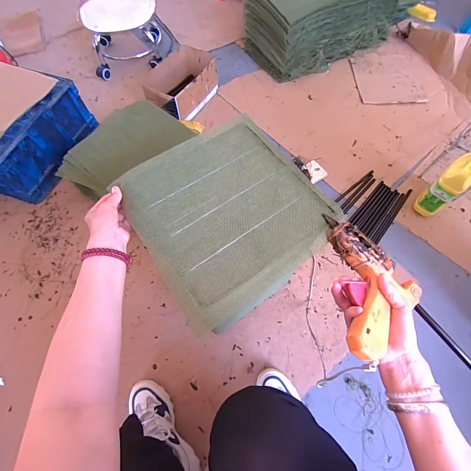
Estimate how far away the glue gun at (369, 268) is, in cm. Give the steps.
Endpoints: (348, 222), (375, 362)
Real span ≈ 20.9 cm
Apparent span = √((375 − 348)² + (362 − 222)²) = 143 px
Focal length ≈ 270 px
Depth = focal length × real span / apparent span = 270 × 20.9 / 143 = 39.5 cm
